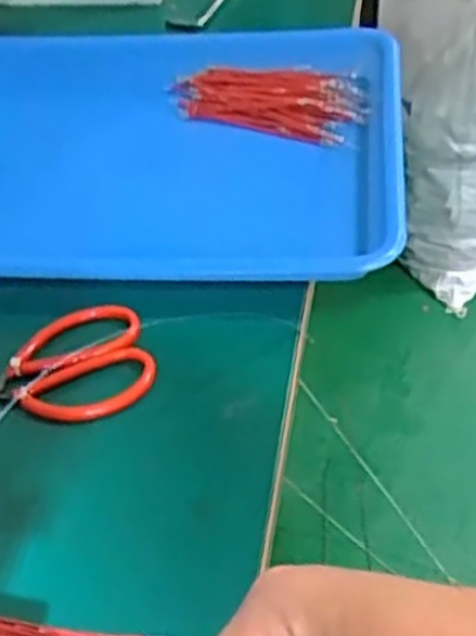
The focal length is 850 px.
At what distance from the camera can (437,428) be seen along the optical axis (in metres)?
1.336

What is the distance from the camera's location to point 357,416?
134.0 centimetres

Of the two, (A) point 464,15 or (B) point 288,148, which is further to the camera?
(A) point 464,15

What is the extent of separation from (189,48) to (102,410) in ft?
1.014

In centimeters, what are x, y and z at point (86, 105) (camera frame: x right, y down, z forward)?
(-10.7, -14.7, 61.5)

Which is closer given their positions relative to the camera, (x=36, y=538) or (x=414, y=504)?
(x=36, y=538)

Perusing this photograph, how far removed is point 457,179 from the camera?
135.2 cm

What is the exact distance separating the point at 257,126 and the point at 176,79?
0.078 metres

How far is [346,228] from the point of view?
0.513 meters

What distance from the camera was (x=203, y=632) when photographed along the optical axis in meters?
0.346

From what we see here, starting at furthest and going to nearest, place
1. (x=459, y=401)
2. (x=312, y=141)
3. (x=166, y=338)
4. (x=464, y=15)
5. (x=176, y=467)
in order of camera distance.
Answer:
(x=459, y=401)
(x=464, y=15)
(x=312, y=141)
(x=166, y=338)
(x=176, y=467)

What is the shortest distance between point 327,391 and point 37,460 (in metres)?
0.973

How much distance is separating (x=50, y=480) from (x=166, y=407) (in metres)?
0.069

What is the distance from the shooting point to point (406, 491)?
1.246 meters

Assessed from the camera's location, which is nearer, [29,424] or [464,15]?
[29,424]

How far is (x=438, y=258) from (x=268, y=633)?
1294 mm

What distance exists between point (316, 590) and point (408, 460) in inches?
42.14

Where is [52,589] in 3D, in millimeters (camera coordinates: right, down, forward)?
(-83, 121, 370)

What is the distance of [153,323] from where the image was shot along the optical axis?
47.0 centimetres

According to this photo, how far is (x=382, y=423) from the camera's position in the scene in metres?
1.338

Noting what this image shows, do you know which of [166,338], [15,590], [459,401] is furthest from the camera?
[459,401]

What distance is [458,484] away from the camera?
125.2cm

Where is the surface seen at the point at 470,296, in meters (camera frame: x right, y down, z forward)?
(0.407, -0.035, 1.506)
